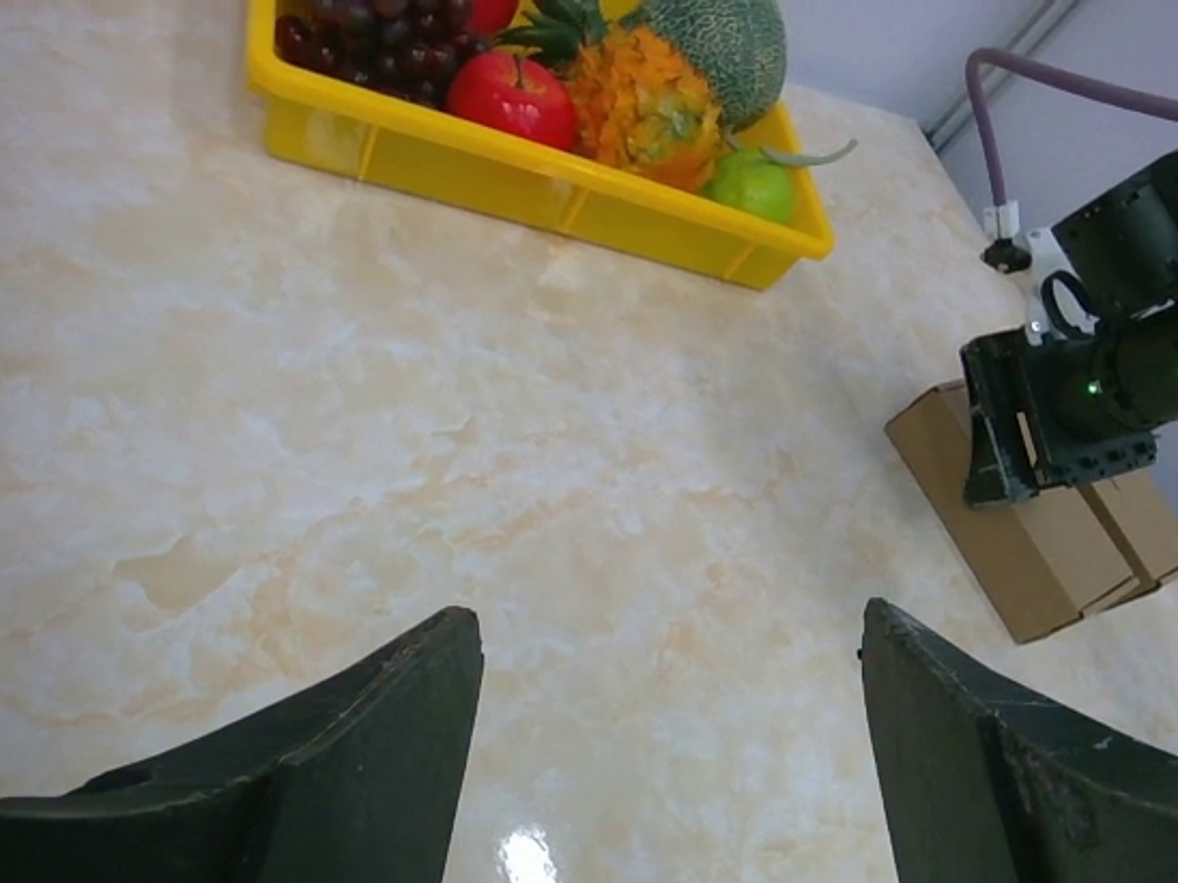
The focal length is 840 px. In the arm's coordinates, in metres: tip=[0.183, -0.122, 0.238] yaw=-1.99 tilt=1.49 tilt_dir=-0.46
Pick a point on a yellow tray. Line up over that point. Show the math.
Yellow tray: pixel (323, 123)
Going straight down, the gripper lands at: (379, 868)
Offset right in the image ≈ -0.110 m
Offset up in the image ≈ 0.343 m
Image right, in the arm's axes = (cos(yaw), sin(yaw)) = (cos(-1.99), sin(-1.99)) = (-0.407, -0.913)
Image up, in the arm's axes = (-sin(yaw), cos(yaw)) = (0.913, -0.407)
Move = offset right × image right + offset up × image up = -0.110 × (-0.407, -0.913) + 0.343 × (0.913, -0.407) = (0.358, -0.039) m
New position = tip + move = (0.183, -0.122) + (0.358, -0.039) = (0.541, -0.161) m
Length of the move = √(0.358² + (-0.039)²) = 0.360 m
Lined up before moving (within 0.02 m)? 0.360 ≥ 0.02, so no
